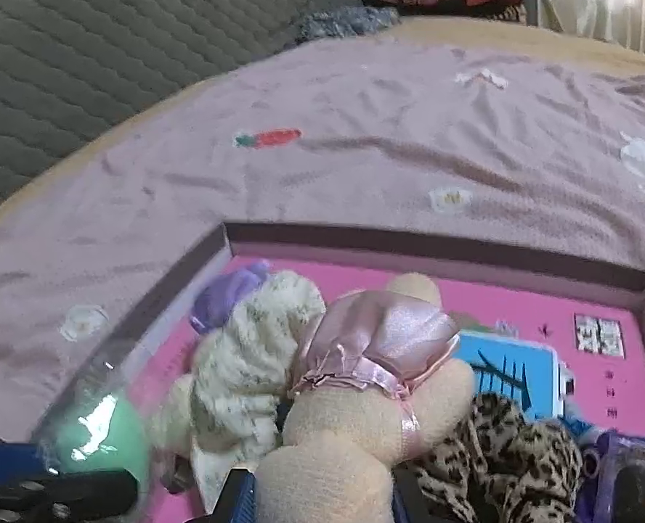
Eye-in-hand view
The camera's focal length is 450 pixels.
### Does the spot at pixel [96, 245] or the spot at pixel [469, 13] sit farther from the camera? Answer in a sentence.
Comparing the spot at pixel [96, 245] with the spot at pixel [469, 13], the object at greater depth is the spot at pixel [469, 13].

### Estimate the real-world distance between the spot at pixel [245, 476] and the fuzzy cream plush toy at [333, 486]. (in centimetres) Answer in a sentence.
Taking depth into account, the spot at pixel [245, 476] and the fuzzy cream plush toy at [333, 486] are 2.4 cm apart.

### Is the spot at pixel [461, 101] or is the spot at pixel [540, 154] the farther one from the camera? Answer in a sentence.
Comparing the spot at pixel [540, 154] and the spot at pixel [461, 101], the more distant object is the spot at pixel [461, 101].

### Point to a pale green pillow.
This image doesn't seem to have a pale green pillow in it.

